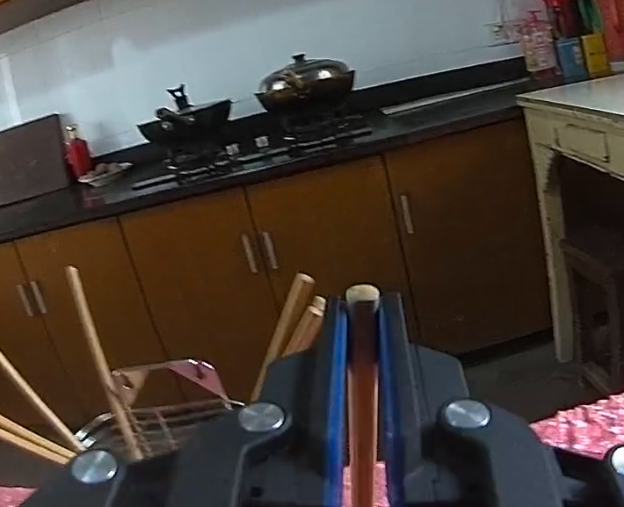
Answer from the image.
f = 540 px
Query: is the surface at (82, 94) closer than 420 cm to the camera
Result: yes
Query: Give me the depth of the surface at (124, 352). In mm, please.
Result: 1535 mm
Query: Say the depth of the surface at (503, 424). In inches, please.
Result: 3.0 in
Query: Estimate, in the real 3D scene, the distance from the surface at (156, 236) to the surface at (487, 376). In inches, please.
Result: 39.5 in
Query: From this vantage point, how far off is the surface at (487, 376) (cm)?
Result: 147.9 cm
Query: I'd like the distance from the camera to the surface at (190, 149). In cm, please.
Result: 157.9 cm
